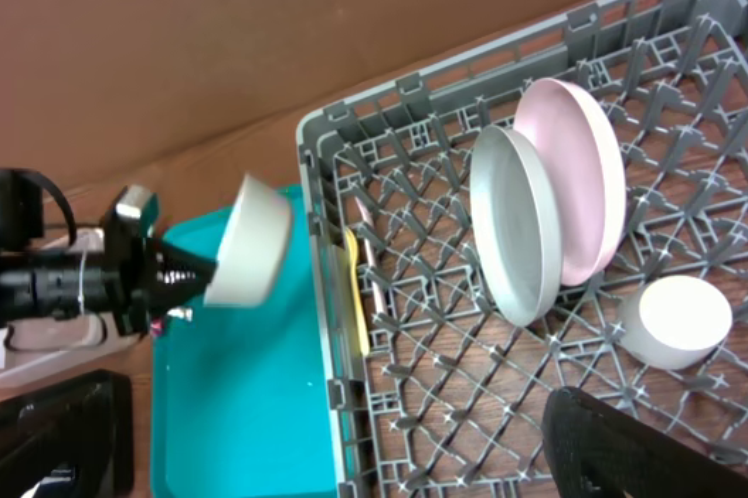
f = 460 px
- Give me the side offset to the grey plate at (512, 195), measured from the fingertips. [inches] Return JSON. Positive means left.
- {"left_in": -6.8}
- From the wrist camera view, how far is the small white cup at (676, 313) from the fingertips, in inches? Return JSON.
- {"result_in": 14.6}
- How far ahead of your fingertips is the grey plate at (512, 195), counting only the way the gripper faces, in inches? Return JSON.
- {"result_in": 13.5}
